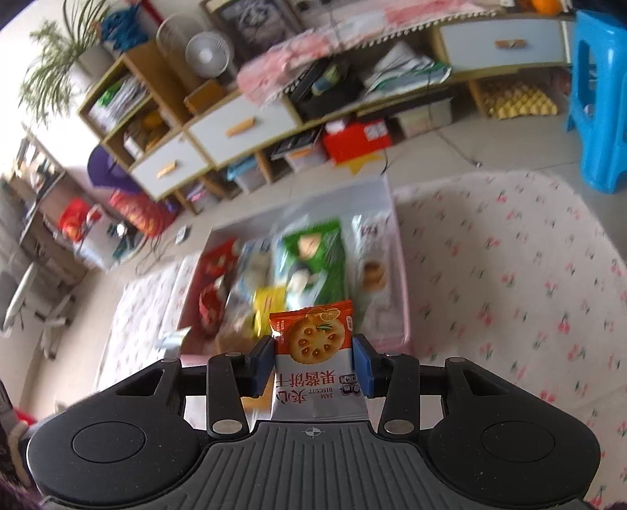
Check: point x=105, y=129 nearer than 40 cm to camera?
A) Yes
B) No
B)
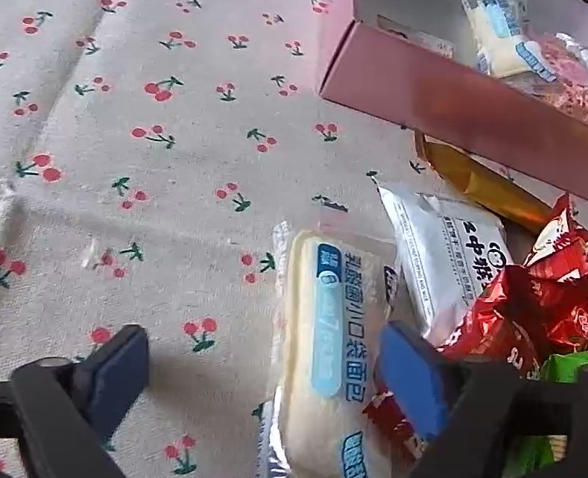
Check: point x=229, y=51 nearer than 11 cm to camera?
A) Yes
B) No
B)
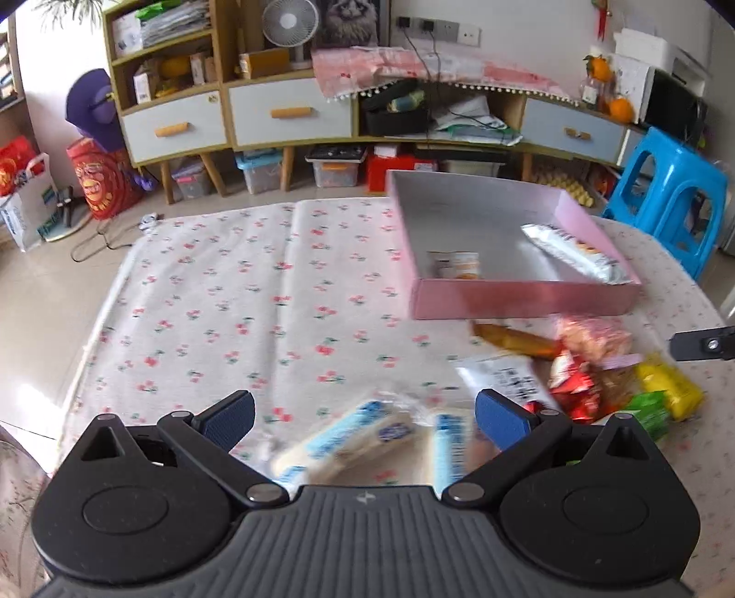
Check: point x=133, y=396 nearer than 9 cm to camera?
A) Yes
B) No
B)
